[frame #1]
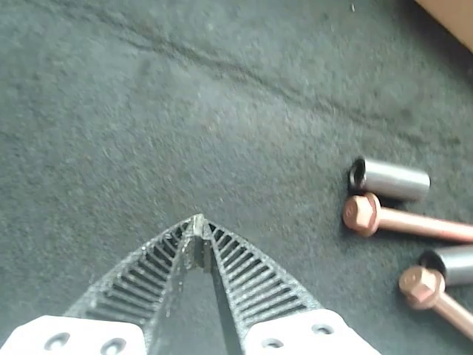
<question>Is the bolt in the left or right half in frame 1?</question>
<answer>Right.</answer>
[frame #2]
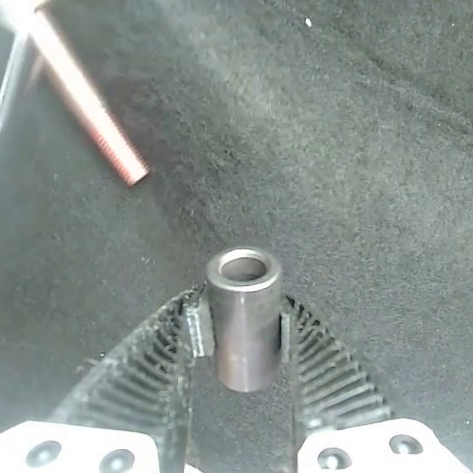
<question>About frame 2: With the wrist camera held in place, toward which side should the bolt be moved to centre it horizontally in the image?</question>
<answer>Right.</answer>
